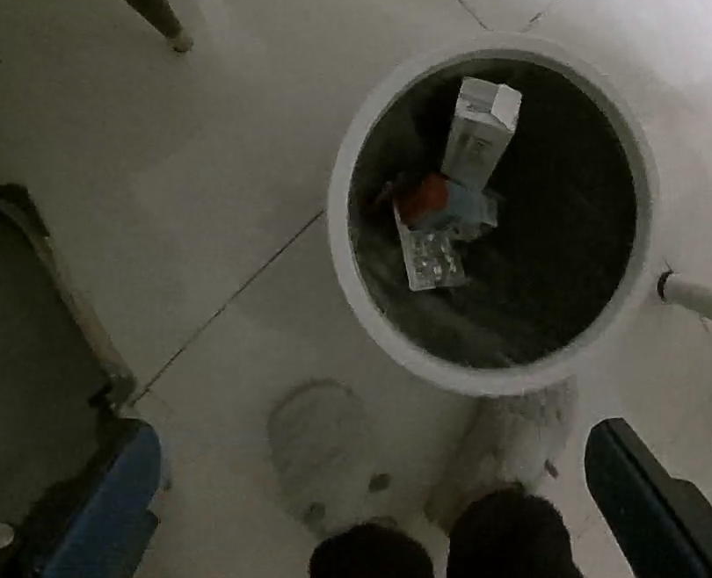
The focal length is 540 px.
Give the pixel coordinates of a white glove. There isn't a white glove in this view.
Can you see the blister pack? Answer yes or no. yes
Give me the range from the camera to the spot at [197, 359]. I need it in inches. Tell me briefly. Around 25.8 inches.
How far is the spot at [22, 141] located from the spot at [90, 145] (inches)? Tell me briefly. Approximately 4.3 inches.
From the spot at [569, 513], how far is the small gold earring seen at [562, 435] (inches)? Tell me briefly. I don't see any small gold earring in this image.
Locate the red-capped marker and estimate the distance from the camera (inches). I can't find the red-capped marker in this picture.
